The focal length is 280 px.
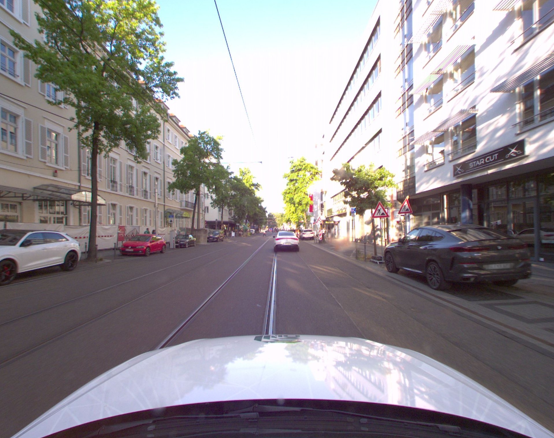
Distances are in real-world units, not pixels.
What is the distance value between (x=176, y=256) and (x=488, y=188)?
17390 millimetres

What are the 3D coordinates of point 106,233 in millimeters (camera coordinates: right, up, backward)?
(-13243, -1132, -21531)

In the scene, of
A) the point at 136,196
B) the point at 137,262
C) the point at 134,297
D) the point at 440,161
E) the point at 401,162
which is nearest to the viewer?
the point at 134,297

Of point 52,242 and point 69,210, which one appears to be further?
point 69,210

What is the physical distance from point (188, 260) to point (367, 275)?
29.9 feet

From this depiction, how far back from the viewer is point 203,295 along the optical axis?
6.61 metres

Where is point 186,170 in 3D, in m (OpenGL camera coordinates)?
(-9.91, 5.16, -30.62)

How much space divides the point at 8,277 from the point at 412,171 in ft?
77.7

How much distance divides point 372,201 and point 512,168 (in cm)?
538

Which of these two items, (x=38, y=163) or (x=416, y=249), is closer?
(x=416, y=249)

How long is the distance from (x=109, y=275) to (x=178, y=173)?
927 inches

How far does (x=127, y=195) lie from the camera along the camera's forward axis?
85.6ft

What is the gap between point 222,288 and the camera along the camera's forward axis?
24.0ft

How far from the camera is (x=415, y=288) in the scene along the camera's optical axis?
7437mm

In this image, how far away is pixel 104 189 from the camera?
22.7 metres

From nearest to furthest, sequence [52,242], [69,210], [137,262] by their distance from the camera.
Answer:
1. [52,242]
2. [137,262]
3. [69,210]

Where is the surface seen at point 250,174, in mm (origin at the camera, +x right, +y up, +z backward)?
(-6627, 10847, -69478)

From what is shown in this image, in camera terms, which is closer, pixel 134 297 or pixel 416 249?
pixel 134 297

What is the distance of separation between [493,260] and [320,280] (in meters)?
4.21

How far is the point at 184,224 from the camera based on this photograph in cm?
4245

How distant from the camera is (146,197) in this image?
30.3 meters

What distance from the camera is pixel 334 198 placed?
4420cm

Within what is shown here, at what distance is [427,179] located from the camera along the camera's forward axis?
1669 cm
